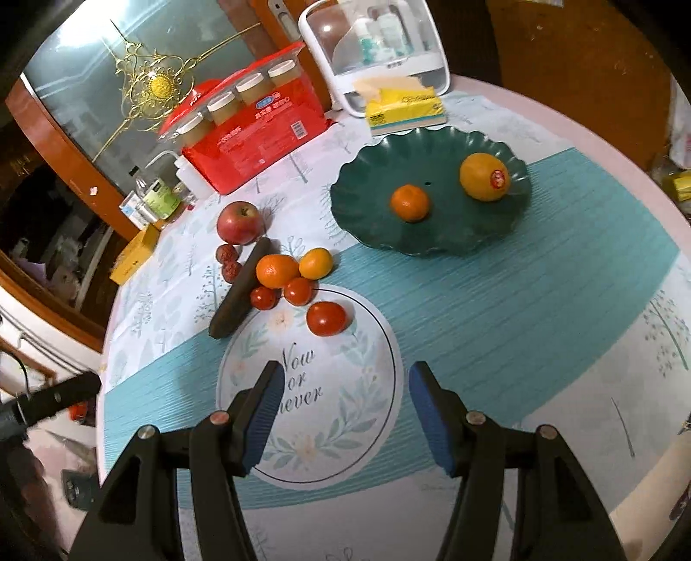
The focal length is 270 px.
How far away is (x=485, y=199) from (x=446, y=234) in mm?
64

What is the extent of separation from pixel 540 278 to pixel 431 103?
1.079 feet

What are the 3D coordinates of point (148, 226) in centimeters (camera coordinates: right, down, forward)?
(-53.7, -19.2, 55.2)

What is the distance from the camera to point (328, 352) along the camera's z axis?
234mm

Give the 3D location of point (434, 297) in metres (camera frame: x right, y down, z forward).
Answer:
(0.078, 0.000, 0.224)

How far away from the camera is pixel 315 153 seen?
444mm

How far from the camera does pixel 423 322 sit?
21.7cm

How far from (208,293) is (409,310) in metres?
0.284

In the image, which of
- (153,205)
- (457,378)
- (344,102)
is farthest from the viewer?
(153,205)

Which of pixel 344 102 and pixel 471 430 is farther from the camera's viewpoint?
pixel 344 102

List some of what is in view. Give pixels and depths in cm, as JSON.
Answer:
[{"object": "dark green scalloped plate", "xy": [432, 151], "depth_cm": 31.3}, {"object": "red sticker", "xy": [498, 179], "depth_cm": 21.0}, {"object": "blackened banana", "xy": [242, 289], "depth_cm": 28.1}, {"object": "red apple", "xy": [240, 222], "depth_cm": 32.6}]

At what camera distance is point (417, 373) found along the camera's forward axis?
104mm

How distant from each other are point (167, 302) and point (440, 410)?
0.467m

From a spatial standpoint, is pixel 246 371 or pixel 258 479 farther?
pixel 246 371

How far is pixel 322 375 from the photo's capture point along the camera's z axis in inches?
8.87

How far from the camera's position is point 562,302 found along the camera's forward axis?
0.563 feet

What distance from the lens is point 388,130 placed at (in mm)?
387

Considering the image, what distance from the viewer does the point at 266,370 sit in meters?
0.105
